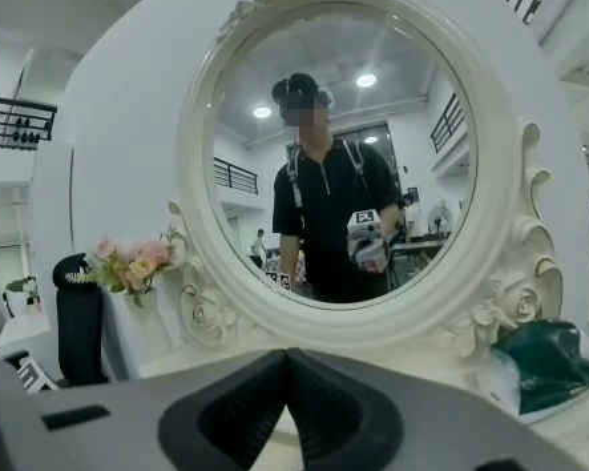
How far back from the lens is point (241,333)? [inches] 13.1 in.
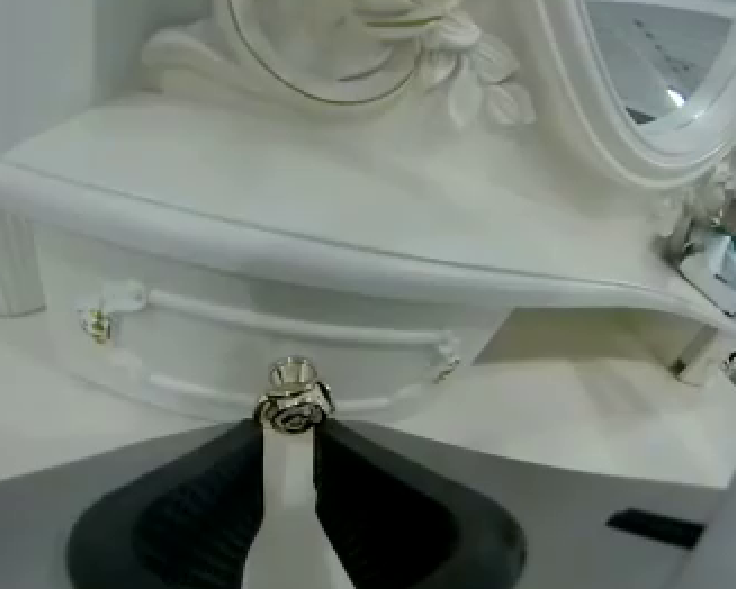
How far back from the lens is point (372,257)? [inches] 3.4 in.
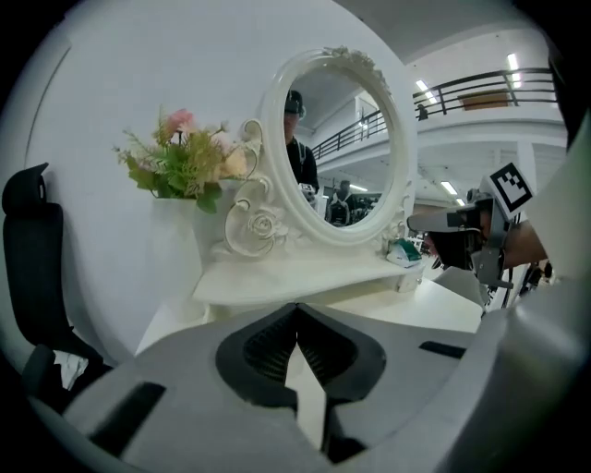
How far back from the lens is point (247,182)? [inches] 10.9 in.
